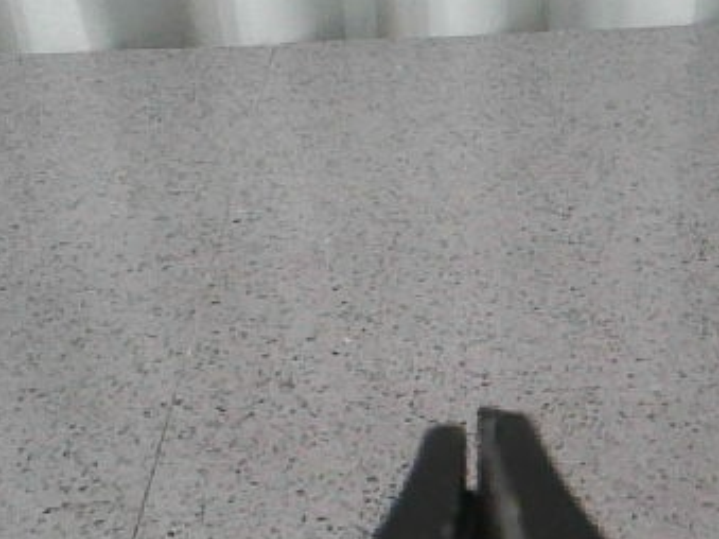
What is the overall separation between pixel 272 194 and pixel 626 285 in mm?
184

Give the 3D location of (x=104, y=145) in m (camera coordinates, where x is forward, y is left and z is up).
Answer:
(0.581, 0.137, 0.068)

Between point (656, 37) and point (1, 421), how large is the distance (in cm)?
45.2

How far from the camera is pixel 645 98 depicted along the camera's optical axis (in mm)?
585

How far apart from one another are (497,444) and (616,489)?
0.876 feet

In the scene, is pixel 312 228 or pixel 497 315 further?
pixel 312 228

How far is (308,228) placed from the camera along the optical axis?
500 millimetres

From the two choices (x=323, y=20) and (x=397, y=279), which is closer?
(x=397, y=279)

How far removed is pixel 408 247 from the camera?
0.48 meters

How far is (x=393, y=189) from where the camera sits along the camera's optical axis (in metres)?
0.52

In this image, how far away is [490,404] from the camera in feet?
1.29

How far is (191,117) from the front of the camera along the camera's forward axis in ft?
1.98

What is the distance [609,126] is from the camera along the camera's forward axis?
0.56 metres

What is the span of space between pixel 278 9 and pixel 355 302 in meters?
0.29

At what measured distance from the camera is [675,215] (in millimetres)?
486

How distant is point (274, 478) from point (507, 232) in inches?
6.85

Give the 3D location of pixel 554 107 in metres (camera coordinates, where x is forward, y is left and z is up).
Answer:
(0.582, -0.111, 0.092)

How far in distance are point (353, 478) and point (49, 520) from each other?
0.333ft

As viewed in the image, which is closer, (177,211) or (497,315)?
(497,315)

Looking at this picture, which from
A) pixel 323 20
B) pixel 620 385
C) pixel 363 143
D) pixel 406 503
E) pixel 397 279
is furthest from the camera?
pixel 323 20

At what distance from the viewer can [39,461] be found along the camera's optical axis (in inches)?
15.43

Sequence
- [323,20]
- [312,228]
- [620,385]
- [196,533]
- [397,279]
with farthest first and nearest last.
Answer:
[323,20]
[312,228]
[397,279]
[620,385]
[196,533]

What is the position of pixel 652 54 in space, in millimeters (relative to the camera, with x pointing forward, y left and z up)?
(631, -182, 134)
